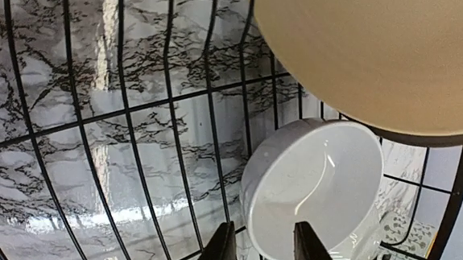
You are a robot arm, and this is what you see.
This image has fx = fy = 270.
Q1. Suppose the image were accidentally flipped left-to-right. On which side of centre would the rack @ [456, 193] then be, right or left? Format: JSON
A1. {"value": "left"}

Q2. Would turning the camera to the right make the white bowl @ [316, 173] drift toward the edge of the frame? Format: JSON
A2. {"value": "no"}

Q3. To set a sponge in the same half of the image as the white bowl @ [316, 173], should the robot put it in the right or left half? Format: JSON
A3. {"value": "right"}

Q4. Is the horizontal gap from the rack @ [456, 193] to the right edge bigger than half the image width? Format: JSON
A4. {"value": "no"}

